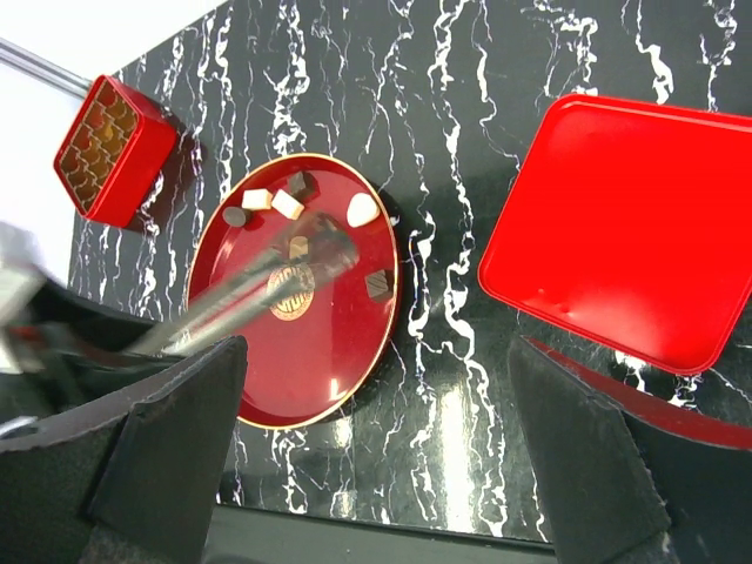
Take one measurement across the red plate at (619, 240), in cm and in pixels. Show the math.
Actual size: about 18.8 cm
Opposite edges: (591, 338), (684, 109)
Size in pixels = sqrt((684 - 591)^2 + (338 - 109)^2) = 247 px
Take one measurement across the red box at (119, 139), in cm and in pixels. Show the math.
Actual size: about 20.5 cm
Opposite edges: (80, 212), (143, 95)
Size in pixels = sqrt((143 - 80)^2 + (212 - 95)^2) = 133 px
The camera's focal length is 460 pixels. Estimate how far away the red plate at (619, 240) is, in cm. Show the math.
Distance from the camera = focal length * actual size / size in pixels = 460 * 18.8 / 247 = 35.0 cm
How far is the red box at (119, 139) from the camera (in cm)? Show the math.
Distance from the camera = focal length * actual size / size in pixels = 460 * 20.5 / 133 = 70.9 cm
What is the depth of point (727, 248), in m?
0.32
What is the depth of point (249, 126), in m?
0.61
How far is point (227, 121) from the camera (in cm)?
63.7
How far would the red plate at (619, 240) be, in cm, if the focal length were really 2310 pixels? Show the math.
Distance from the camera = focal length * actual size / size in pixels = 2310 * 18.8 / 247 = 175.8 cm
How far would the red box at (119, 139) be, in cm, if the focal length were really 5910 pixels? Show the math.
Distance from the camera = focal length * actual size / size in pixels = 5910 * 20.5 / 133 = 910.9 cm
